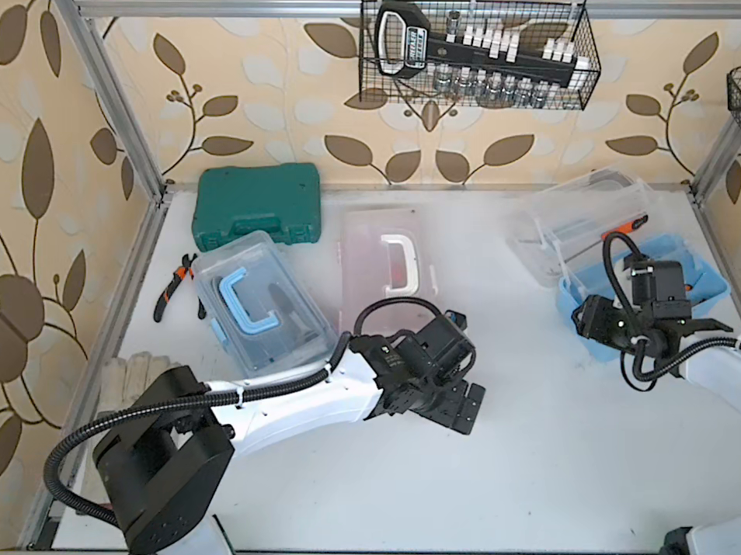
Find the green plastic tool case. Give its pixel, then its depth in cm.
(280, 200), 117.7 cm
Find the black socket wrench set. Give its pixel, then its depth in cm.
(471, 63), 86.1 cm
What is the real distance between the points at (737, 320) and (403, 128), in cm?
71.3
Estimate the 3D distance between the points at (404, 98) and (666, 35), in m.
0.47
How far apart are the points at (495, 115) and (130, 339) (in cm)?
79.8
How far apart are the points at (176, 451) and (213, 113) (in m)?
0.79
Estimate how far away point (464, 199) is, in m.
1.22
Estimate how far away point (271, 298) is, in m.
0.97
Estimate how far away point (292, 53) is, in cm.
102.1
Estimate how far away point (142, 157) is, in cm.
118.9
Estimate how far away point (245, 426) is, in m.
0.47
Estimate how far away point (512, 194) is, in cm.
120.2
